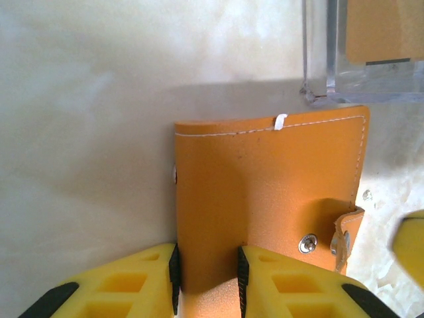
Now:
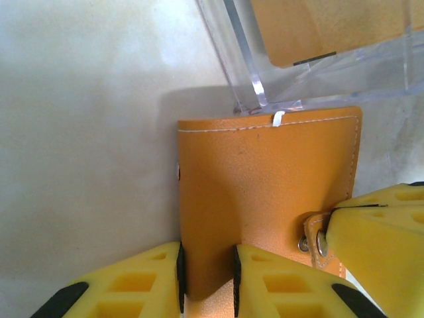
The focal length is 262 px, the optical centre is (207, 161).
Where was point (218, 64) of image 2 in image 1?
[298, 45]
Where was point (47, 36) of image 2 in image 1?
out of view
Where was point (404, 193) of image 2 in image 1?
out of view
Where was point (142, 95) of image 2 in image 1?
[234, 57]
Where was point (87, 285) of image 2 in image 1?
on the gripper
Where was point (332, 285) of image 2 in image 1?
on the gripper
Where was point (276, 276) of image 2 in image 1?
moved
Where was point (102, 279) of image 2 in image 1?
on the gripper
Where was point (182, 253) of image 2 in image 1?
on the gripper
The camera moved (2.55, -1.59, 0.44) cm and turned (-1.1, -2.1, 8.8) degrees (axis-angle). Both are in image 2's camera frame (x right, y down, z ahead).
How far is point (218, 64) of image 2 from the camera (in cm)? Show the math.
In image 1: (298, 45)
Lens distortion: small
With the camera's turn undone = (298, 45) rotated by (1.1, 2.1, -8.8) degrees = (290, 24)
Shift in x = 290 − 218 = 72 px
Pixels from centre = 290 − 207 = 83 px
Depth = (focal length × move right − pixels from centre × move ahead) ÷ shift = (262 × 2.55 − 83 × 0.44) ÷ 72 = (668.1 − 36.52) ÷ 72 = 631.58 ÷ 72 = 8.8 cm
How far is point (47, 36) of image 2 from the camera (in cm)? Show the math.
In image 1: out of view, so can't triangulate
Depth ≈ 6.3 cm
